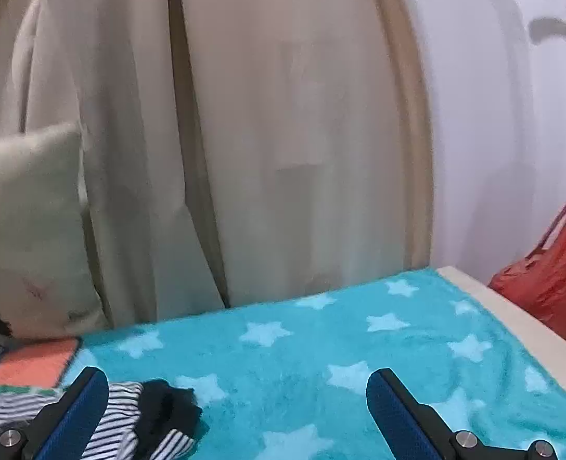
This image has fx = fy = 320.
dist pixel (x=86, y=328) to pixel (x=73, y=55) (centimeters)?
33.7 centimeters
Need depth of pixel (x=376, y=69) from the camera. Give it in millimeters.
387 millimeters
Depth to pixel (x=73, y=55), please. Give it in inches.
11.3 inches
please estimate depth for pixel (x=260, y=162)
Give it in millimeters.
366 millimeters
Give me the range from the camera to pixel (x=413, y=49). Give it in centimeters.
38.7 centimeters
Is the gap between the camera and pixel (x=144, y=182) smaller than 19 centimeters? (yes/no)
no
